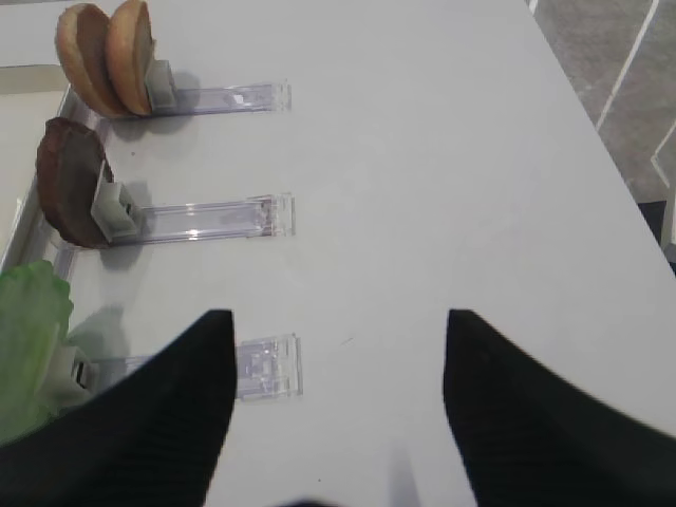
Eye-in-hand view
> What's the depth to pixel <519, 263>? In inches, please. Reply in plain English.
From the lens, pixel <519, 263> is about 14.9 in away.
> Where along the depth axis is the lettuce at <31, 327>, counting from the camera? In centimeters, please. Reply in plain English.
The lettuce at <31, 327> has a depth from the camera of 28.5 cm.
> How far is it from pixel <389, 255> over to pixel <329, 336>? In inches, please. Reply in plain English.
The estimated distance from pixel <329, 336> to pixel <389, 255> is 3.1 in.
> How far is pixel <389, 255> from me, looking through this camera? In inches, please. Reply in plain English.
In this image, the depth of pixel <389, 255> is roughly 15.2 in.
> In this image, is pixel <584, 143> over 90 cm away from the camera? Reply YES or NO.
NO
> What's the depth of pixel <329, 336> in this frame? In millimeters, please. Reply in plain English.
The estimated depth of pixel <329, 336> from the camera is 348 mm.
